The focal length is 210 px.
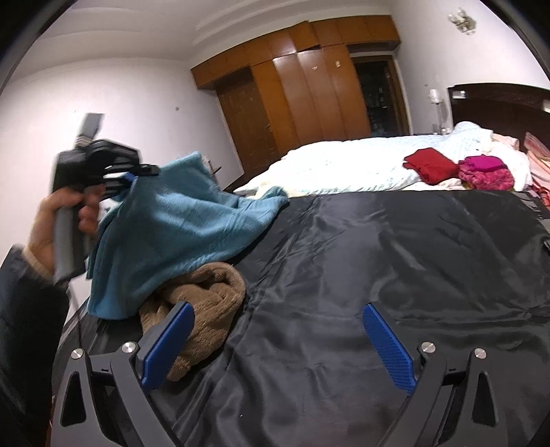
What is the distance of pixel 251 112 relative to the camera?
3010 mm

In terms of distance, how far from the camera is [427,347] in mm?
61

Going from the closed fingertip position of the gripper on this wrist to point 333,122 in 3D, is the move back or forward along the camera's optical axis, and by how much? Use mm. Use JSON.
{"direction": "forward", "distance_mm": 2491}

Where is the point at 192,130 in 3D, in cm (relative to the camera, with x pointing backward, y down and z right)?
(-253.4, -157.5, -120.7)

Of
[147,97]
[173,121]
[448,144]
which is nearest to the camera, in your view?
[448,144]

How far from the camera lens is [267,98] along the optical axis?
2.544m

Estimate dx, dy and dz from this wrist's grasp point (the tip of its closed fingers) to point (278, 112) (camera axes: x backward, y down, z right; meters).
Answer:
(-2.517, -1.884, 0.013)

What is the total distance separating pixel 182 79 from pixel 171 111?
0.850 m

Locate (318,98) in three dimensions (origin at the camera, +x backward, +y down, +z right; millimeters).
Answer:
(-2465, -2017, 577)

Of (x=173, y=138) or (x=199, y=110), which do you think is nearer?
(x=173, y=138)

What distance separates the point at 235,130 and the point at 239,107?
40.9 centimetres

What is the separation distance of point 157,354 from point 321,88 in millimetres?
3261

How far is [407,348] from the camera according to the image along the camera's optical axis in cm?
6.5

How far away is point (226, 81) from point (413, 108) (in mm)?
3195

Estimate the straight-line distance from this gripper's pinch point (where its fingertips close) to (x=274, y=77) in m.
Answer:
3.251

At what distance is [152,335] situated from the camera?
75mm

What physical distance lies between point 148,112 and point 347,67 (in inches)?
105.36

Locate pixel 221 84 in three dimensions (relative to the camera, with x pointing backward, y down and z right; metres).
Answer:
(-2.775, -2.673, -0.956)

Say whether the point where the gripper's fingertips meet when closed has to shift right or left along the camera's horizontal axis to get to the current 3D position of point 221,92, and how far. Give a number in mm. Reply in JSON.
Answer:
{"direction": "left", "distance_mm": 966}

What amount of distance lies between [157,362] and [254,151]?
12.068 ft

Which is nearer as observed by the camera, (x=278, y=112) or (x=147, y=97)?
(x=147, y=97)

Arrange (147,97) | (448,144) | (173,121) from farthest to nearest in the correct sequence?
(173,121) > (147,97) > (448,144)

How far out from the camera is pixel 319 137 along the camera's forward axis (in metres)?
2.765

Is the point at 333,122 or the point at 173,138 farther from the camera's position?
the point at 333,122

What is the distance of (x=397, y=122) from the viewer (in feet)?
9.772

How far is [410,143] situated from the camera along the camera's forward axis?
983mm

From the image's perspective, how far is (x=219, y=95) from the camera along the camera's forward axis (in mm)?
2933
